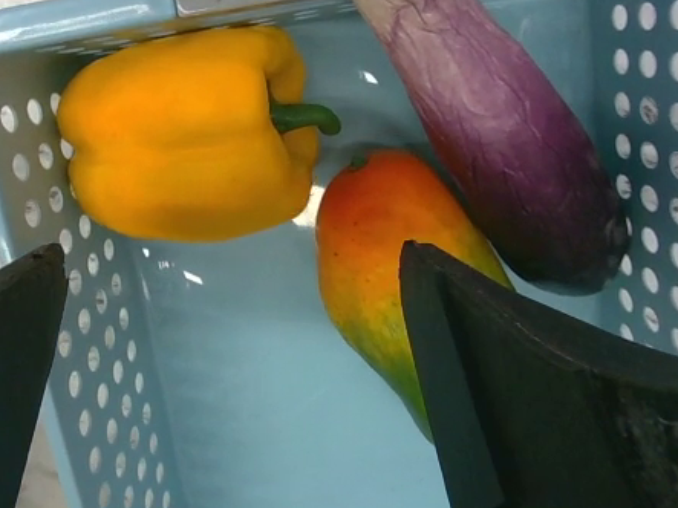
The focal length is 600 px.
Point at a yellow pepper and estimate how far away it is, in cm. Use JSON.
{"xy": [190, 133], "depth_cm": 17.7}
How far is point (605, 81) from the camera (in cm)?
21.3
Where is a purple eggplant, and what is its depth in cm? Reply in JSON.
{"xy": [518, 153], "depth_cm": 17.6}
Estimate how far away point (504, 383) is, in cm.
8.9
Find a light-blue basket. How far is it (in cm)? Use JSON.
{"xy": [215, 413], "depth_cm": 27.4}
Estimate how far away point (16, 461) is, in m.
0.12
